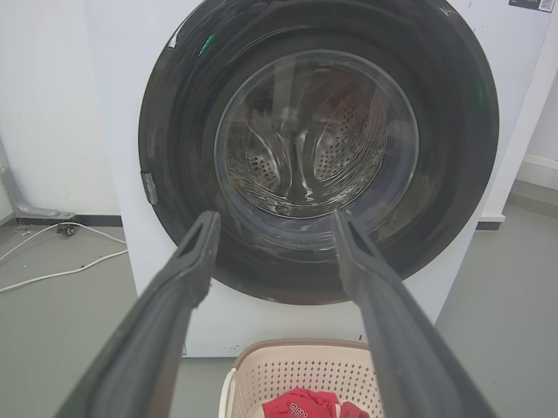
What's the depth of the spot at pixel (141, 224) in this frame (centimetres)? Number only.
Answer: 46.8
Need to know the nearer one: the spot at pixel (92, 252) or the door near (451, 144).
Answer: door near (451, 144)
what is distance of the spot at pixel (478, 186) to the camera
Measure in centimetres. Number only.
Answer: 40.9
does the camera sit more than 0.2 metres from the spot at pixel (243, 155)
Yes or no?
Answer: Yes
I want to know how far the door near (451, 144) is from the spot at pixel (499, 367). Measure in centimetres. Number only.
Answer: 61.8
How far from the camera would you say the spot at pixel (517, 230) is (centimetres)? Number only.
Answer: 124.2
